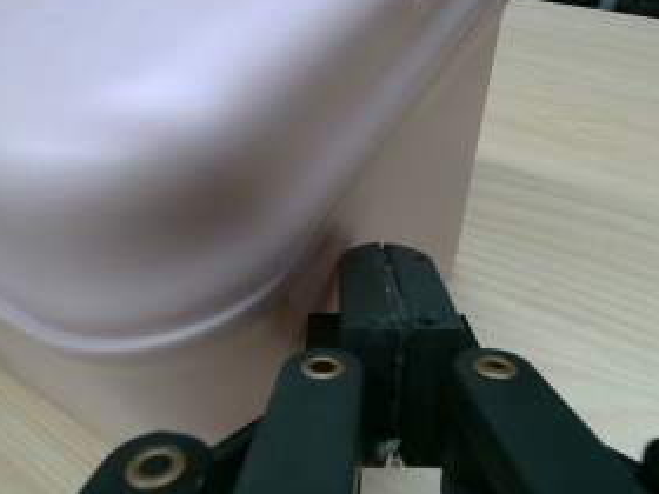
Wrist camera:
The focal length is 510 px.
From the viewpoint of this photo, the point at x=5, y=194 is 3 inches away.
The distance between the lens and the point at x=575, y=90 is 13 inches.
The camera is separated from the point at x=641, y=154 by 11 inches.
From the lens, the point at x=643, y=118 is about 12 inches away.
